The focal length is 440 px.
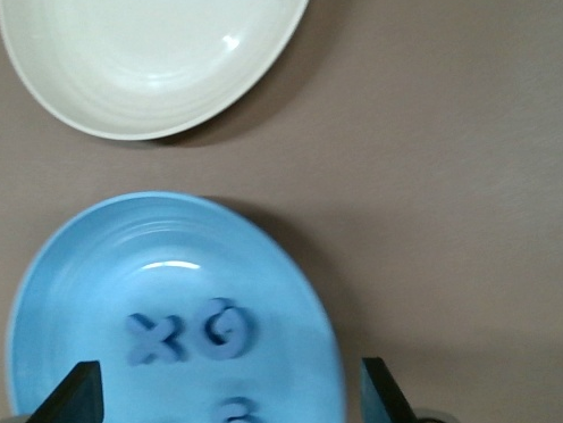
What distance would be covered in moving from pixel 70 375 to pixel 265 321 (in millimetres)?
111

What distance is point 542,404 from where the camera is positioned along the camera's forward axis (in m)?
0.203

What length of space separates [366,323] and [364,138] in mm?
93

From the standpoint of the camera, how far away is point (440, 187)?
8.40 inches

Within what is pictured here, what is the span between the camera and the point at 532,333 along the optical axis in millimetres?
204

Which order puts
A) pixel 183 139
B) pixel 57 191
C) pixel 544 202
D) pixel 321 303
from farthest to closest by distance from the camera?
pixel 57 191 → pixel 183 139 → pixel 321 303 → pixel 544 202

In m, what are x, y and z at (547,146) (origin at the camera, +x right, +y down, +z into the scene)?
(0.119, -0.029, 0.201)

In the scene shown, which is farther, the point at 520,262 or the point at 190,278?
the point at 190,278

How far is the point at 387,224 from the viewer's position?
0.723 feet

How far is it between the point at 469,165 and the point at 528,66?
5.1 cm

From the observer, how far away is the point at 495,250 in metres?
0.207

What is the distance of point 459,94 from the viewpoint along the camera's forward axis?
210 millimetres

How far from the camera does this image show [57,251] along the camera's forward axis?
0.817 feet

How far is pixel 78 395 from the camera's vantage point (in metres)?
0.127

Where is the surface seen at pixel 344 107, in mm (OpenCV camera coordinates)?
(32, -53, 225)

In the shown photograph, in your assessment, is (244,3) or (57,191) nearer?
(244,3)

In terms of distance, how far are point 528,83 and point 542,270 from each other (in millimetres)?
85

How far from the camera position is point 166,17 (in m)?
0.249

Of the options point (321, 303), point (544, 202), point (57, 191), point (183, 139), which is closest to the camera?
point (544, 202)

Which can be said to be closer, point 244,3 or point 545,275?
point 545,275

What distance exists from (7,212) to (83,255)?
8.2cm

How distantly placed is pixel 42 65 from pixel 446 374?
0.284m

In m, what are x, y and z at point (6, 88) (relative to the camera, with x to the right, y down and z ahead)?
(-0.188, -0.084, 0.288)
